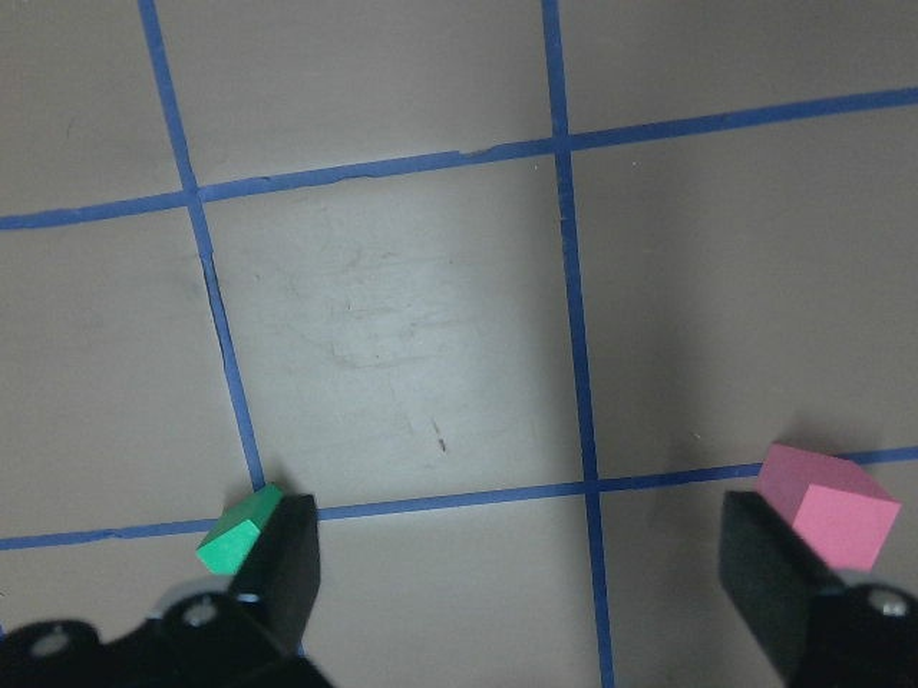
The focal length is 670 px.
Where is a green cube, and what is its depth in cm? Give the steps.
Pixel: (231, 538)
Edge pixels: (211, 569), (263, 487)
Size in pixels = sqrt((263 - 211)**2 + (569 - 487)**2) = 97 px
Physical size ~ 6.3 cm
Depth = focal length * physical size / size in pixels = 670 * 6.3 / 97 = 43.5 cm
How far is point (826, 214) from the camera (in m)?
0.422
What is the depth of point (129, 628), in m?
0.529
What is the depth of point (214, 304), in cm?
45.2
